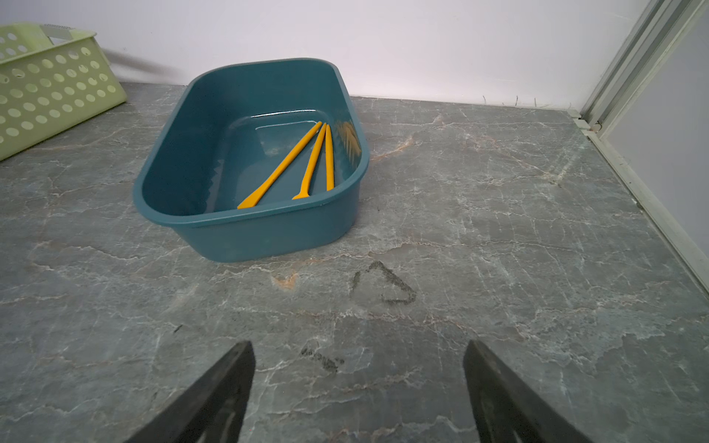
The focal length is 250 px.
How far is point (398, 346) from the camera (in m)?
0.16
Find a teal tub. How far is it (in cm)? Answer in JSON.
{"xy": [247, 109], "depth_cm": 33.5}
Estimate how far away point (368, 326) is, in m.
0.17
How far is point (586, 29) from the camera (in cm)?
32.8
